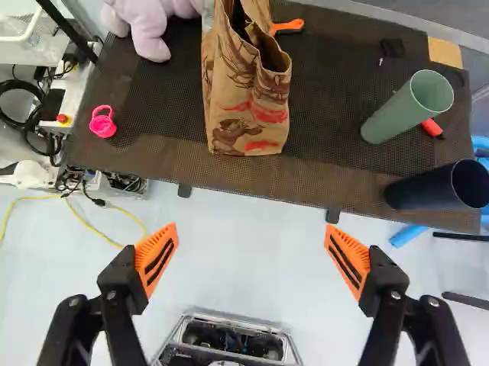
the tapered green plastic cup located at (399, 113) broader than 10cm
no
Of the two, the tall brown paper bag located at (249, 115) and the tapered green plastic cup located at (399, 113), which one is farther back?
the tapered green plastic cup
